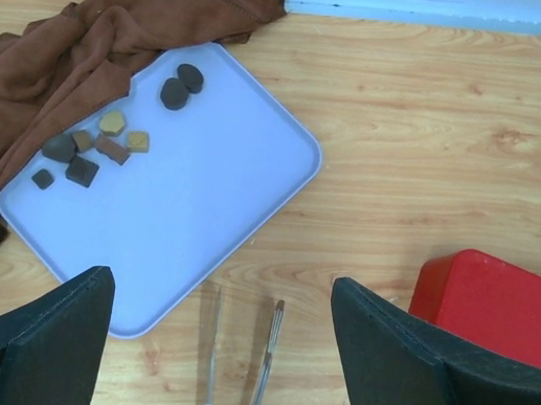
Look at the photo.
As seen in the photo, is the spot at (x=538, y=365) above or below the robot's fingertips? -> below
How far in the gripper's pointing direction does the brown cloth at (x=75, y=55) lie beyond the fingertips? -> 37.4 cm
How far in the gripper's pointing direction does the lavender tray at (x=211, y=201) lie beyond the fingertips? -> 25.6 cm
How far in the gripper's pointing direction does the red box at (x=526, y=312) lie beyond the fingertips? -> 13.6 cm
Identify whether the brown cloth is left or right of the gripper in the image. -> left
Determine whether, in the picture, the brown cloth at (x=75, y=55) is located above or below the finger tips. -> above
